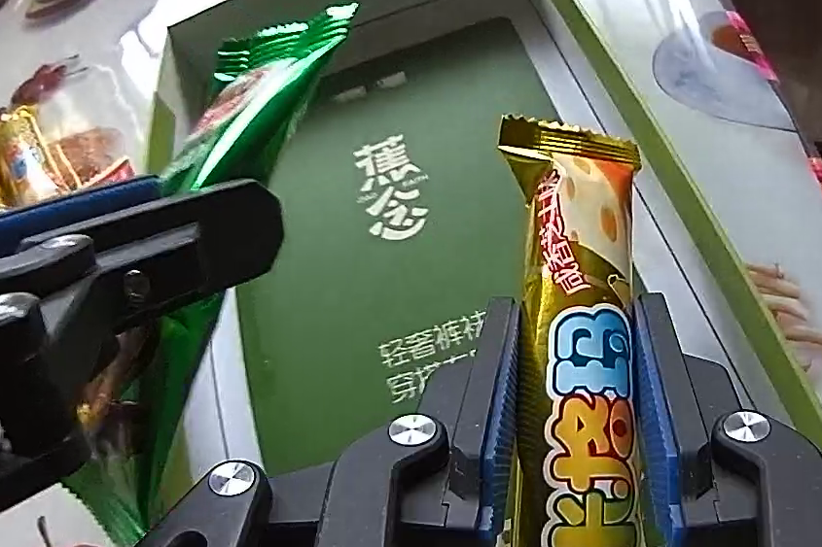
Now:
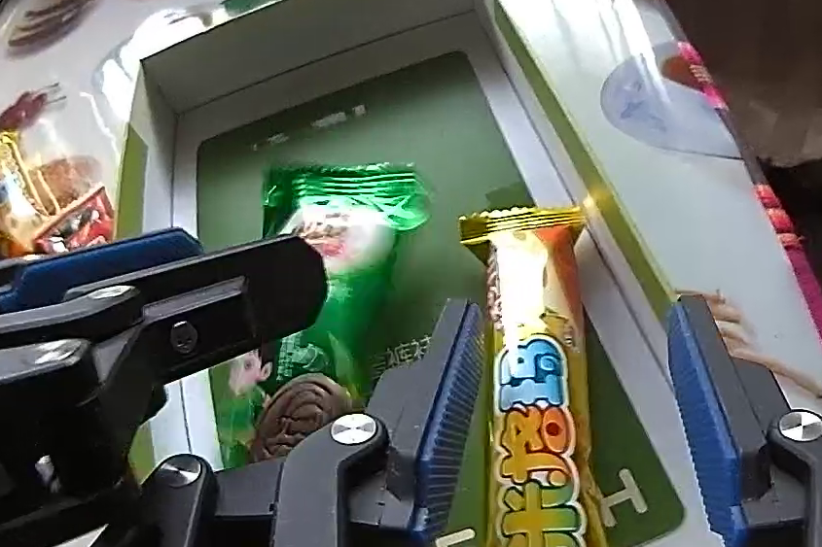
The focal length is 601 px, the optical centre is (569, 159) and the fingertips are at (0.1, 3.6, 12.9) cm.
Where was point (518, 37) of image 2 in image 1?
[570, 1]
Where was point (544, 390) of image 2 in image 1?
[612, 376]
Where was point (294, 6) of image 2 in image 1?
out of view
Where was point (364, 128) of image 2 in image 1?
[405, 96]
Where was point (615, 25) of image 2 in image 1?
out of view
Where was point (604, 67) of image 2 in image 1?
[650, 36]
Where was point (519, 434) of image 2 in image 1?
[582, 430]
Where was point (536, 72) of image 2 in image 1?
[591, 37]
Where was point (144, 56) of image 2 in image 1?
[170, 24]
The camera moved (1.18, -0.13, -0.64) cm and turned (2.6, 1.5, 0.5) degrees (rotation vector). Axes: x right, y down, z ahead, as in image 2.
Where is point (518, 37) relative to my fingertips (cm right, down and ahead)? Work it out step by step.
Same point in image 1: (570, 1)
Lens distortion: small
With the camera's turn undone = (570, 1) rotated by (-2.6, -1.5, -0.5) degrees = (553, 30)
Disparity in x = 553 - 518 = 35 px
Pixels from centre = 553 - 569 = -16 px
Depth = (focal length * move right - pixels from centre * move ahead) / disparity = (601 * 1.18 - (-16) * (-0.64)) / 35 = (709.18 - 10.24) / 35 = 698.94 / 35 = 20.0 cm
Right of the camera = (x - centre x) * depth / focal length = (518 - 569) * 20.0 / 601 = -1.7 cm
Down from the camera = (y - centre y) * depth / focal length = (37 - 159) * 20.0 / 601 = -4.1 cm
From the fingertips = (right, down, depth) - fingertips = (-1.7, -4.1, 20.0) - (0.1, 3.6, 12.9) = (-1.8, -7.7, 7.1) cm
Between the fingers? no
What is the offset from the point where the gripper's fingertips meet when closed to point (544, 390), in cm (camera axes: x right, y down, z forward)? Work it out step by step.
Same point in image 1: (612, 376)
Lens distortion: small
With the camera's turn undone = (612, 376) rotated by (-2.6, -1.5, -0.5) degrees = (599, 407)
Disparity in x = 599 - 544 = 55 px
Pixels from centre = 599 - 569 = 30 px
Depth = (focal length * move right - pixels from centre * move ahead) / disparity = (601 * 1.18 - 30 * (-0.64)) / 55 = (709.18 - (-19.2)) / 55 = 728.38 / 55 = 13.2 cm
Right of the camera: about -0.6 cm
Down from the camera: about 5.4 cm
From the fingertips = (right, down, depth) - fingertips = (-0.6, 5.4, 13.2) - (0.1, 3.6, 12.9) = (-0.7, 1.8, 0.3) cm
Between the fingers? maybe
